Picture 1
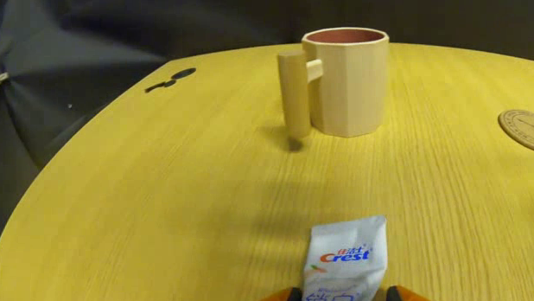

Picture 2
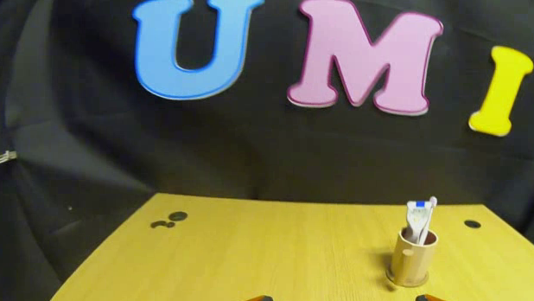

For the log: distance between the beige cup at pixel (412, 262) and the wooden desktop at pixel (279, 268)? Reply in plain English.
The estimated distance from the wooden desktop at pixel (279, 268) to the beige cup at pixel (412, 262) is 25.4 centimetres.
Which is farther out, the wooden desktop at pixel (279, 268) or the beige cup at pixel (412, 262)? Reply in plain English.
In terms of distance to the camera, between the wooden desktop at pixel (279, 268) and the beige cup at pixel (412, 262) the larger belongs to the wooden desktop.
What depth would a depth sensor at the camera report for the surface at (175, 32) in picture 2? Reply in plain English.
The distance between the lens and the surface at (175, 32) in picture 2 is 60.0 centimetres.
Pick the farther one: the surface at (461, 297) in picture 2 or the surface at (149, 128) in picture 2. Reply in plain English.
Of the surface at (461, 297) in picture 2 and the surface at (149, 128) in picture 2, the more remote from the camera is the surface at (149, 128) in picture 2.
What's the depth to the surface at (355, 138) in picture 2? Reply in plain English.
The camera sees the surface at (355, 138) in picture 2 at a depth of 66.4 centimetres.
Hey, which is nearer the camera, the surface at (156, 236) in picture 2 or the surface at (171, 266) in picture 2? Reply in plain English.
Measured from the camera, the closer of the surface at (156, 236) in picture 2 and the surface at (171, 266) in picture 2 is the surface at (171, 266) in picture 2.
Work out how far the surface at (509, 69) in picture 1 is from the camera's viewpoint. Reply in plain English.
Seen from the camera, the surface at (509, 69) in picture 1 lies at a depth of 32.5 centimetres.
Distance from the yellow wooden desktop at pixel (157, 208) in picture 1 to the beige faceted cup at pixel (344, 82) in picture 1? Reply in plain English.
Taking depth into account, the beige faceted cup at pixel (344, 82) in picture 1 and the yellow wooden desktop at pixel (157, 208) in picture 1 are 20.0 centimetres apart.
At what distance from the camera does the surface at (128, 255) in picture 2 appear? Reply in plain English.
Along the camera's viewing axis, the surface at (128, 255) in picture 2 is 52.8 centimetres out.
